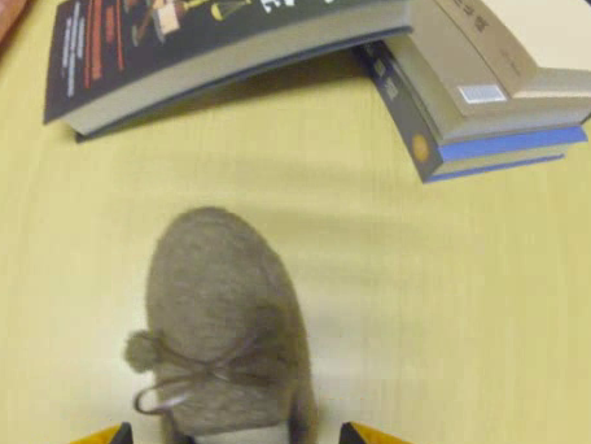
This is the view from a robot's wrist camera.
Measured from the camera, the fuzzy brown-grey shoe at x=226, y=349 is 18.0 cm away.
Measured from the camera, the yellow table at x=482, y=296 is 27.4 cm away.
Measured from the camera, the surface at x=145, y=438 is 21.5 cm away.
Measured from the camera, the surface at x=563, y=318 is 27.4 cm away.
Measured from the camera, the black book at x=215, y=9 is 24.7 cm away.
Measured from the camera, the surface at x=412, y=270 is 27.6 cm away.
